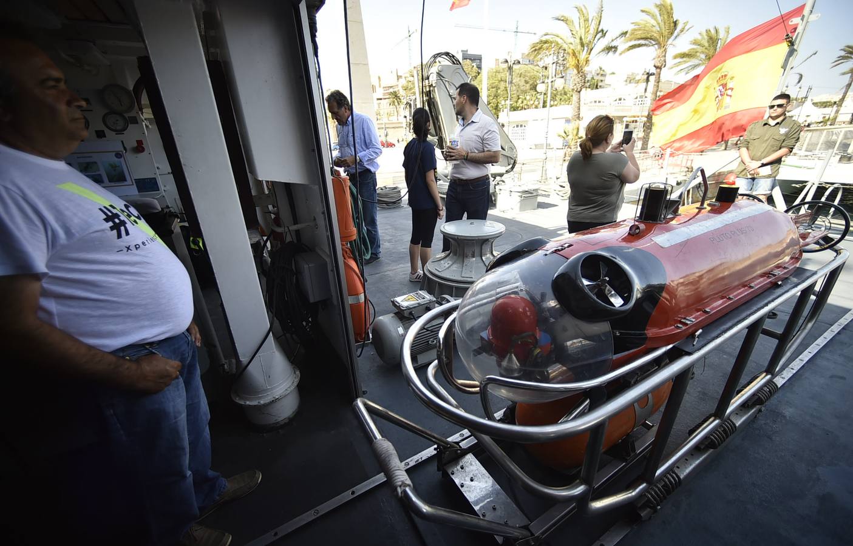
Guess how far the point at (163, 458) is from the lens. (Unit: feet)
4.5 feet
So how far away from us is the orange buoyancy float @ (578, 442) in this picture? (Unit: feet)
5.0 feet
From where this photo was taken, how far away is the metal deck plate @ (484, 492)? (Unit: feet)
5.6 feet
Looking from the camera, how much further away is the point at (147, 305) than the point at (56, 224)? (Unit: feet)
0.6 feet
